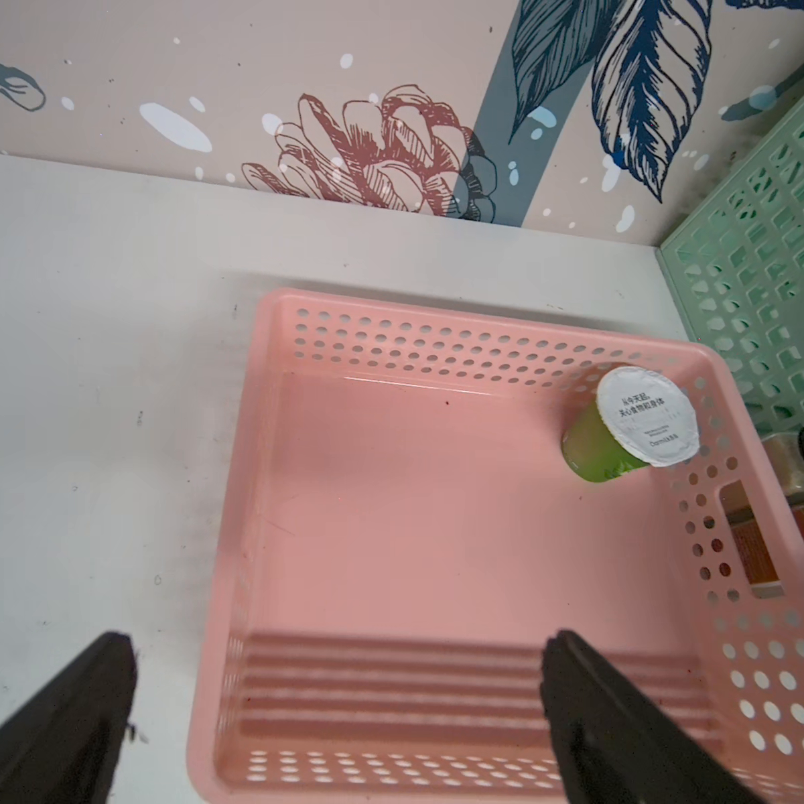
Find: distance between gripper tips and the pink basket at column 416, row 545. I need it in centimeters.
roughly 23.4 cm
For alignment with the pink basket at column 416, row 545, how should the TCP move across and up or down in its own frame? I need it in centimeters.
5.4 cm to the right / 14.5 cm down
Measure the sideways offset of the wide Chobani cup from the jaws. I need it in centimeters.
20.0 cm to the right
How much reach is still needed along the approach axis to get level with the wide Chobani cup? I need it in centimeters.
roughly 20.0 cm
